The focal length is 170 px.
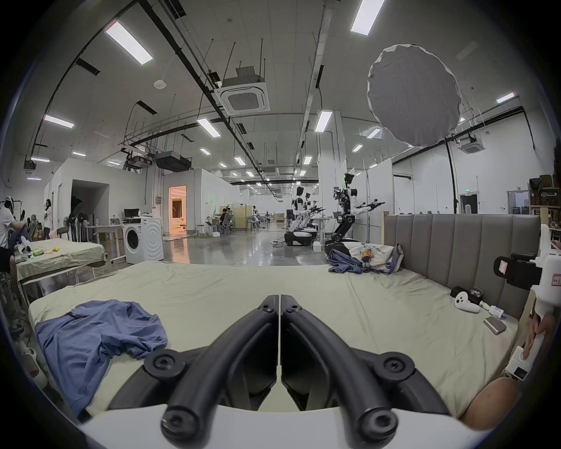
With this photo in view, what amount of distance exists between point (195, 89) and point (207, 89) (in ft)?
5.88

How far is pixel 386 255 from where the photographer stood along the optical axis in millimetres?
905

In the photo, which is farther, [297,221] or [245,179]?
[245,179]

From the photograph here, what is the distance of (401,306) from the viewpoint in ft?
1.56

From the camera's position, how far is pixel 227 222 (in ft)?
22.57

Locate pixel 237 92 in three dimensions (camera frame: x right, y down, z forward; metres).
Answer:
(-0.854, -2.637, 2.540)

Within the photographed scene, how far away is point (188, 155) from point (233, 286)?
7.91 metres

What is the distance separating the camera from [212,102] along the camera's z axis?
312.1 centimetres

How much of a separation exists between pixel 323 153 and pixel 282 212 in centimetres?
314.5

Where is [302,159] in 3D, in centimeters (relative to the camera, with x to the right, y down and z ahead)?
(105.4, -315.1, 747.6)

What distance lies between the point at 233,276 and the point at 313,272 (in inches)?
19.12

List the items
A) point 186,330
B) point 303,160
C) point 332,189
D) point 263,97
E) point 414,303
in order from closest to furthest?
point 186,330
point 414,303
point 263,97
point 332,189
point 303,160

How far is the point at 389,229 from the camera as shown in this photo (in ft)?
3.42

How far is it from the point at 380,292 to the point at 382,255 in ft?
1.24

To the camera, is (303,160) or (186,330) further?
(303,160)

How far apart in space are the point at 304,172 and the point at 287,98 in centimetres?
345.2

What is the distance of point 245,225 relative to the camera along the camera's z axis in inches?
284.62

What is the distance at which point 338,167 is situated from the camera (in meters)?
6.01

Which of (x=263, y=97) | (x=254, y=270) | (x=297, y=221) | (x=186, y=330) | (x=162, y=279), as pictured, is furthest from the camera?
(x=297, y=221)

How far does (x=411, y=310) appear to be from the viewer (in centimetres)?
43.2

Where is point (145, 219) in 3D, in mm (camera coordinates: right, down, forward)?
(-2314, -106, 2243)

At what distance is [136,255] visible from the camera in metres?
2.17
